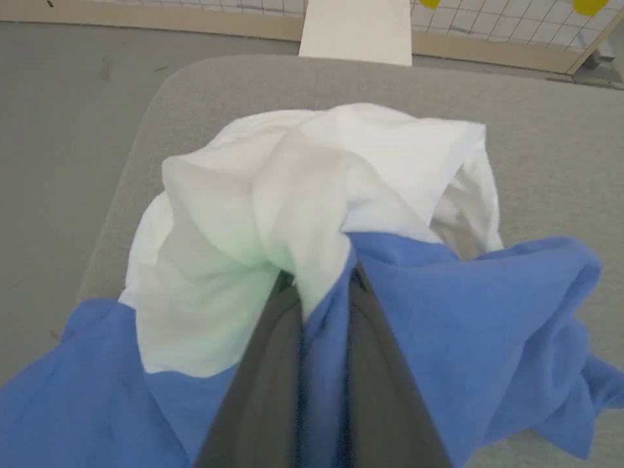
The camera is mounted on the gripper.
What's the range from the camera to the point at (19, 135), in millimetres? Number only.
701
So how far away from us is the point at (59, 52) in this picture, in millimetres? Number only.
785
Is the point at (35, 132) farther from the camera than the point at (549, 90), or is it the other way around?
point at (35, 132)
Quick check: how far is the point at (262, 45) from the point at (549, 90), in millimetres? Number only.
712
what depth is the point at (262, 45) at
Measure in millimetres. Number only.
793
